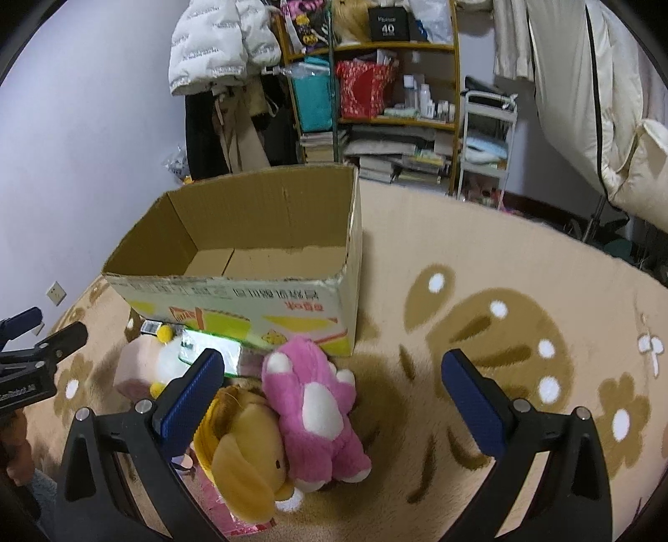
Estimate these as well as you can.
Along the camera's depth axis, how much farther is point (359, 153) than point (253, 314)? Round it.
83 cm.
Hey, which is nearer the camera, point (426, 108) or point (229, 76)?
Point (229, 76).
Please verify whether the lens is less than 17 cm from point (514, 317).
No.
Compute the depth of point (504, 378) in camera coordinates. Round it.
18 cm.
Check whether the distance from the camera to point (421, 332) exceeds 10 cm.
Yes.
